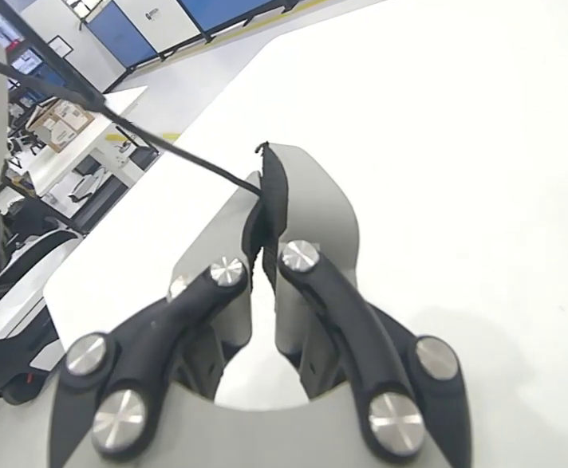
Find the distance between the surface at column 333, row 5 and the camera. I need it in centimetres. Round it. 221 centimeters
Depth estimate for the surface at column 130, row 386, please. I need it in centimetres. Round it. 7 centimeters
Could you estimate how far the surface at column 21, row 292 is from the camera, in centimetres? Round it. 141 centimeters
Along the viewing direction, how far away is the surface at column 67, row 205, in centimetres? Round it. 245 centimeters
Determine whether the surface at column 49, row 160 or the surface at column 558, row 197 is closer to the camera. the surface at column 558, row 197
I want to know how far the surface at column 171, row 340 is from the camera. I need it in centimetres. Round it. 7 centimeters
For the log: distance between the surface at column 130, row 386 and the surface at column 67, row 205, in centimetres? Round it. 282 centimeters
